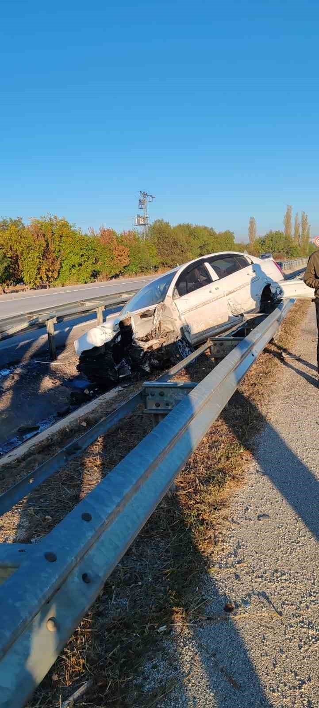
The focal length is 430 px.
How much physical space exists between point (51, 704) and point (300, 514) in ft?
5.80

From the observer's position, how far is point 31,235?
27641 millimetres

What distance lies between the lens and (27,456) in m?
5.10

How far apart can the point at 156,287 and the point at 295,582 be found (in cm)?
663

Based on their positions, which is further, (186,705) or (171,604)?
(171,604)

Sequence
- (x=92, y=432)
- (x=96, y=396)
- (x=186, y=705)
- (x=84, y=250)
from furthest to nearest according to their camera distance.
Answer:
(x=84, y=250)
(x=96, y=396)
(x=92, y=432)
(x=186, y=705)

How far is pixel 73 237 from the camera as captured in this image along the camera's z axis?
30828 mm

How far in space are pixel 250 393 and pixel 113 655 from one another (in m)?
3.80

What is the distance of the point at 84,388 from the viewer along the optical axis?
28.5 feet

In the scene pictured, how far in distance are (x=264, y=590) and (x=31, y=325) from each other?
800 centimetres

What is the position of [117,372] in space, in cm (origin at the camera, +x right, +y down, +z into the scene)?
(-78, 34, 795)

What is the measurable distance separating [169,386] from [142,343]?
4313 millimetres

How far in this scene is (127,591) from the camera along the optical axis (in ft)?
7.35

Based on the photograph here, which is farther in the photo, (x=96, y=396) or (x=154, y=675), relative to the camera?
(x=96, y=396)

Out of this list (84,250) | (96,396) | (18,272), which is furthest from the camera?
(84,250)

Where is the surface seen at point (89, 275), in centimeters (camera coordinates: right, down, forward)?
(-539, -605, 3331)

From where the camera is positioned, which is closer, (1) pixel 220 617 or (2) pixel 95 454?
(1) pixel 220 617

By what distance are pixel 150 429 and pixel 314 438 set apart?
1.70 metres

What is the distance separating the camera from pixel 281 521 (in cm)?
276

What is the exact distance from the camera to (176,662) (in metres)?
1.80

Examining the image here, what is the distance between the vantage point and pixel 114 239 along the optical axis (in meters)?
39.0

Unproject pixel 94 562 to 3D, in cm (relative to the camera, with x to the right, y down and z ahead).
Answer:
(-21, 67, 139)

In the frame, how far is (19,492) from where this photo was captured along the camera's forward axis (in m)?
2.91
